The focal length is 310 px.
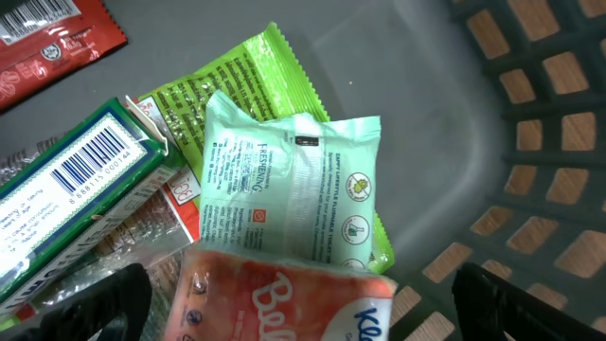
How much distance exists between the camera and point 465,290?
0.090m

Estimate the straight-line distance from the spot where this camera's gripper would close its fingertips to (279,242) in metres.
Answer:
0.025

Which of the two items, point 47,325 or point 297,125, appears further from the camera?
point 297,125

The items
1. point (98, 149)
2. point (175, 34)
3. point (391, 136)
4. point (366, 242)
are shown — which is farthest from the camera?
point (391, 136)

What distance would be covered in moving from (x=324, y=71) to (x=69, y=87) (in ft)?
0.391

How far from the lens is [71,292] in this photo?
0.418 feet

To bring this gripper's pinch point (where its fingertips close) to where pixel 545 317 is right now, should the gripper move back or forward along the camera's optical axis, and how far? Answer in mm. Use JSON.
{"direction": "back", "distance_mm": 33}

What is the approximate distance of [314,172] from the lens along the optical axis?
0.119m

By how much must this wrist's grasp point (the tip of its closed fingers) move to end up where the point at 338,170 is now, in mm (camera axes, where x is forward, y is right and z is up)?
(25, 15, 34)

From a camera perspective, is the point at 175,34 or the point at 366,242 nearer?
the point at 366,242

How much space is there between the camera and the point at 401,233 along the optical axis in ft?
0.554

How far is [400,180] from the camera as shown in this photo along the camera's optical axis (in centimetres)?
16.9

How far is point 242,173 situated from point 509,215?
13.3cm

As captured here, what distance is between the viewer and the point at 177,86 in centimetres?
13.8

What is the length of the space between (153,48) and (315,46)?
0.078m

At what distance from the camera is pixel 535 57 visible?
0.143 meters

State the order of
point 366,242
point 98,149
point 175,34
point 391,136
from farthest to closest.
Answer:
point 391,136, point 175,34, point 366,242, point 98,149

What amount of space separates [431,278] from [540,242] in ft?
0.162

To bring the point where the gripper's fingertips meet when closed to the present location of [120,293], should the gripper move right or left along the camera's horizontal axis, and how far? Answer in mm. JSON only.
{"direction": "left", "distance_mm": 48}

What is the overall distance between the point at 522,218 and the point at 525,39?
0.084 meters

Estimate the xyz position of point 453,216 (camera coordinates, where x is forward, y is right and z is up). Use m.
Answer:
(0.169, 0.083, -0.025)

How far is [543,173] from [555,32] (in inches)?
2.56

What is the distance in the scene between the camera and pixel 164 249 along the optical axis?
0.137 m

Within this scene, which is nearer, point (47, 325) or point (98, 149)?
point (47, 325)

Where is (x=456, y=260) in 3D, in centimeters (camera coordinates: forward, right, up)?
(15.1, 7.6, -4.4)

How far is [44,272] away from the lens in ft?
0.351

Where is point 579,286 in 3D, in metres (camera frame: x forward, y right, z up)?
(0.111, 0.101, -0.042)
